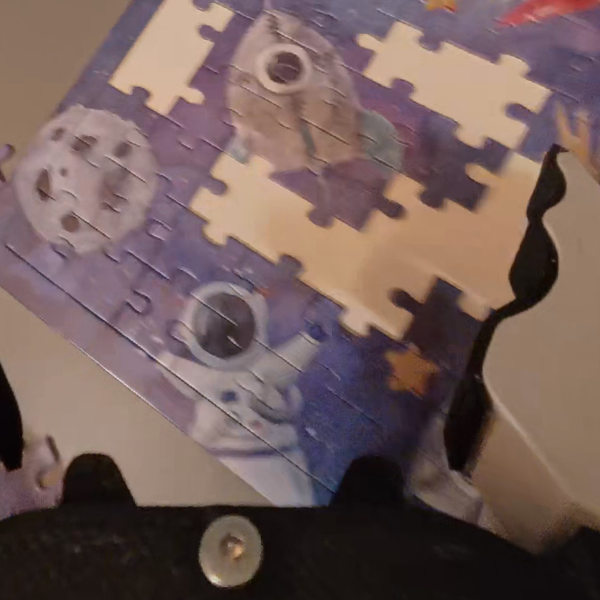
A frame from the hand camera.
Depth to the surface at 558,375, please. 0.079 m
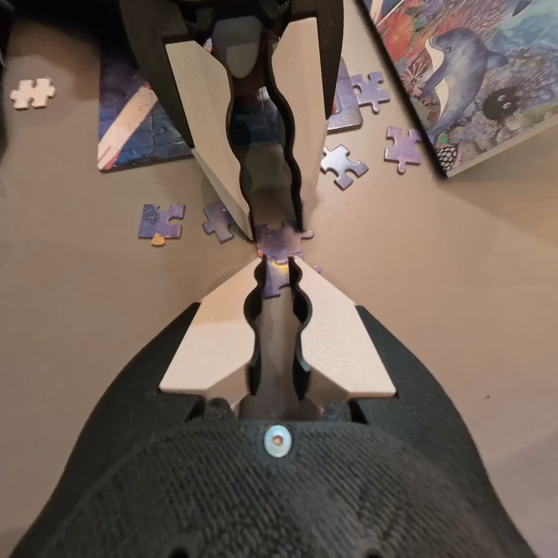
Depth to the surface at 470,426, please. 0.134 m
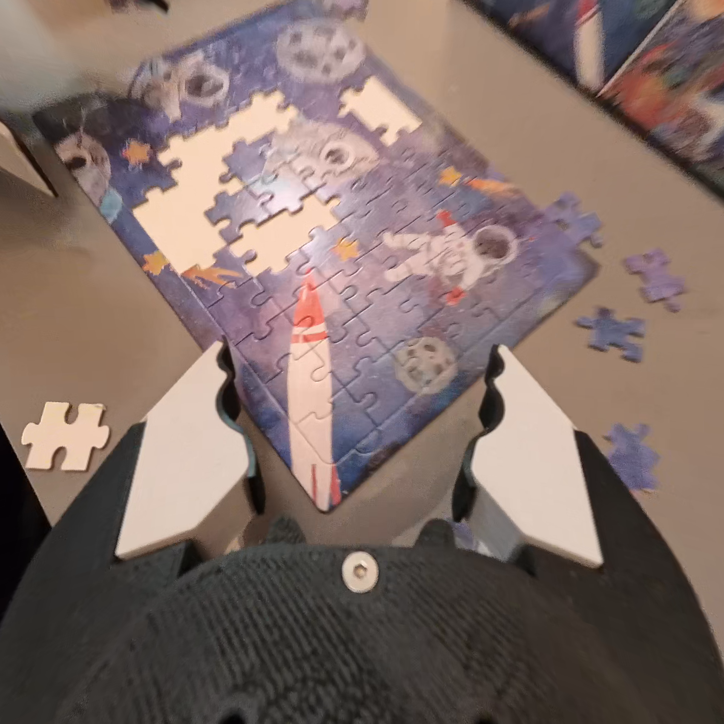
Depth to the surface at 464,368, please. 0.167 m
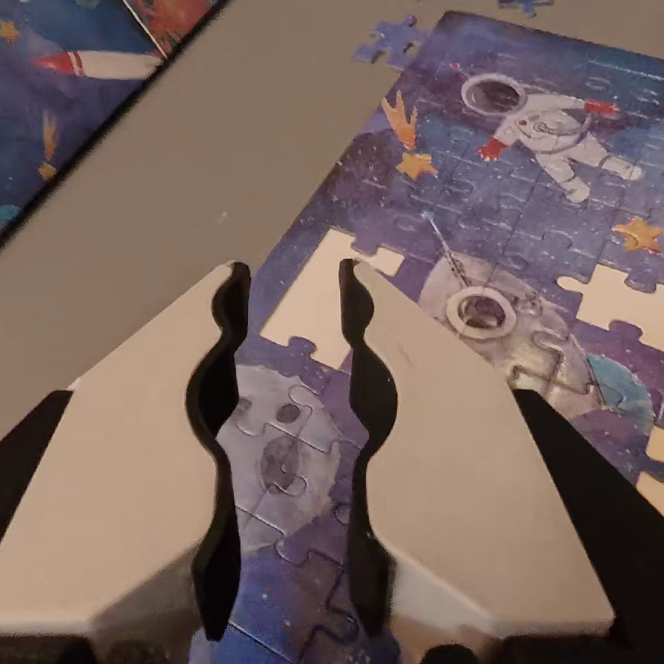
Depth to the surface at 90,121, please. 0.261 m
